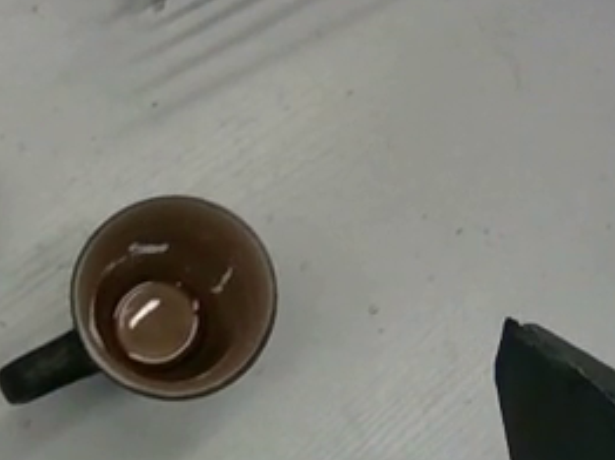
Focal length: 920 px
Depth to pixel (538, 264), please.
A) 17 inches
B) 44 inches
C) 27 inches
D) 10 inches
A
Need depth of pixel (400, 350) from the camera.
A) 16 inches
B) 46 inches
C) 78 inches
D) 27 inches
A
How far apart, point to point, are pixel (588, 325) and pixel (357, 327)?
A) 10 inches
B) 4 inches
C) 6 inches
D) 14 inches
B
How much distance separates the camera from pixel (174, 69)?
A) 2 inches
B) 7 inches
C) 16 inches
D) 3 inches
C
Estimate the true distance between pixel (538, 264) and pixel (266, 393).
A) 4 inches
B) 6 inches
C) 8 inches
B
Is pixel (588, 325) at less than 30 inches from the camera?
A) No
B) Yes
B
